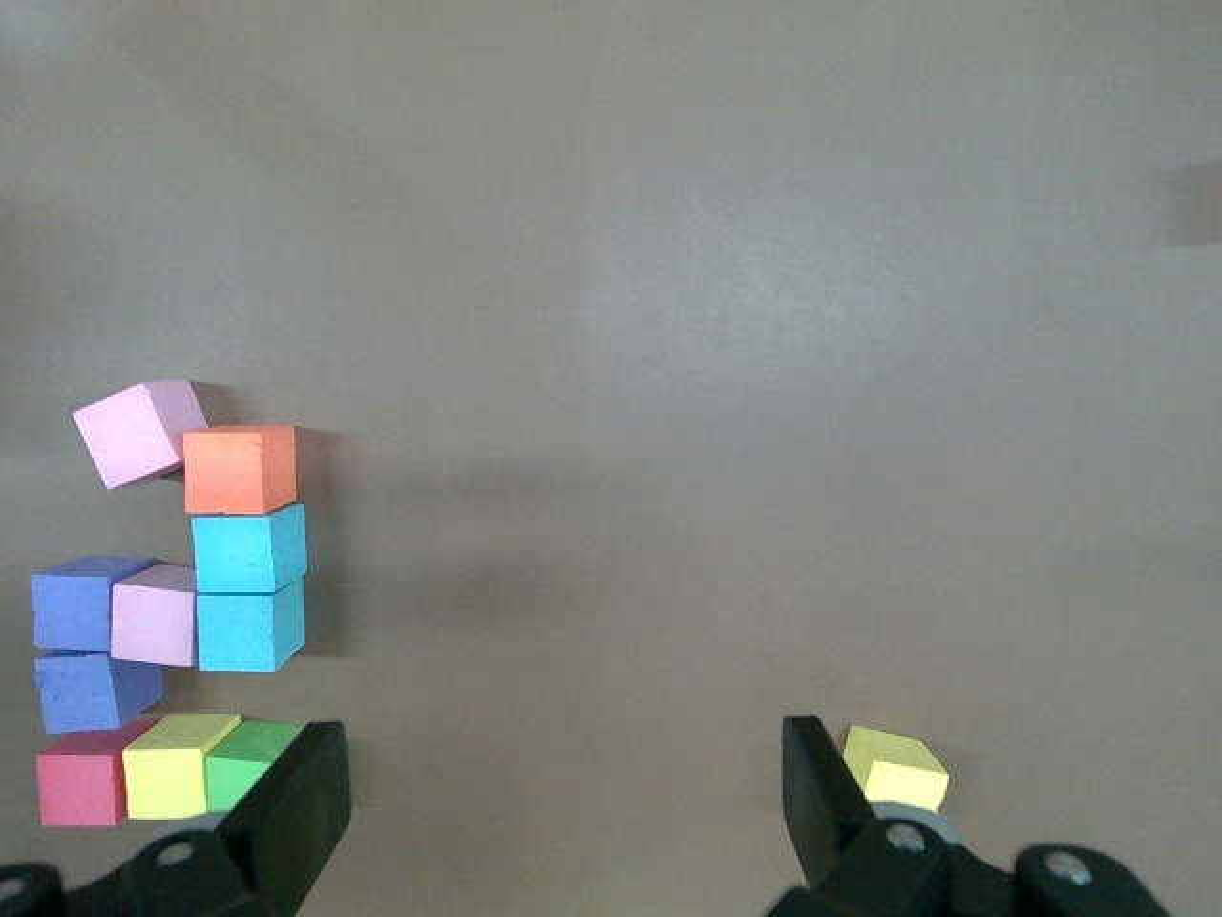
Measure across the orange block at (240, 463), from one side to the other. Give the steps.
Actual size ≈ 6.6 cm
Edges: (240, 426), (240, 514)
Apparent size = 514 − 426 = 88 px
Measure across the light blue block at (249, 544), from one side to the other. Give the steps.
Actual size ≈ 5.9 cm
Edges: (247, 516), (254, 592)
Apparent size = √((254 − 247)² + (592 − 516)²) = 76 px
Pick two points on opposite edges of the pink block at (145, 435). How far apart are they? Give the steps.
Actual size ≈ 6.6 cm
Edges: (127, 388), (161, 473)
Apparent size = √((161 − 127)² + (473 − 388)²) = 92 px
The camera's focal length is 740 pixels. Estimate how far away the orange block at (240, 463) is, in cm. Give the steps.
Depth = focal length × actual size / apparent size = 740 × 6.6 / 88 = 55.5 cm
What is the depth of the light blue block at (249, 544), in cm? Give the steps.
Depth = focal length × actual size / apparent size = 740 × 5.9 / 76 = 57.4 cm
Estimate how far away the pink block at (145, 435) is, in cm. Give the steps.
Depth = focal length × actual size / apparent size = 740 × 6.6 / 92 = 53.1 cm
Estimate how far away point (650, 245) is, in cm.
58.4
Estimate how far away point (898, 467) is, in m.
0.603
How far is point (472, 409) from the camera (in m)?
0.602
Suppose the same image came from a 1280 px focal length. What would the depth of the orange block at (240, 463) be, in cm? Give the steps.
Depth = focal length × actual size / apparent size = 1280 × 6.6 / 88 = 96.0 cm
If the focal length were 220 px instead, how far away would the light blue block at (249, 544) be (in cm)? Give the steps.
Depth = focal length × actual size / apparent size = 220 × 5.9 / 76 = 17.1 cm
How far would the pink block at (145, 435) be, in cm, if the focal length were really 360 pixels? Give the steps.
Depth = focal length × actual size / apparent size = 360 × 6.6 / 92 = 25.8 cm
